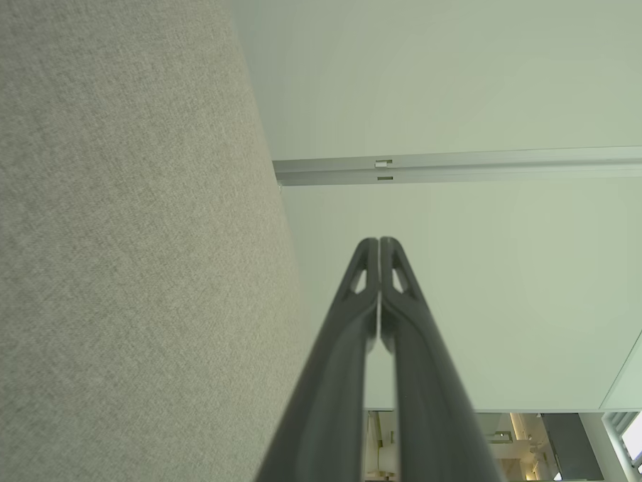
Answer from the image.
<question>Out of the spot at pixel (x=23, y=256) and the spot at pixel (x=153, y=263), which is closer in?
a: the spot at pixel (x=23, y=256)
b: the spot at pixel (x=153, y=263)</question>
<answer>a</answer>
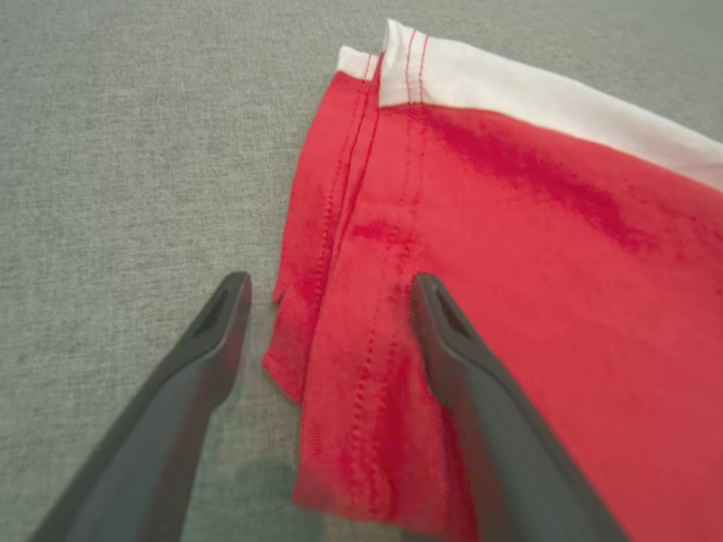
<question>Out of the spot at pixel (x=132, y=178) and the spot at pixel (x=342, y=460), which is closer in?
a: the spot at pixel (x=132, y=178)
b: the spot at pixel (x=342, y=460)</question>
<answer>b</answer>
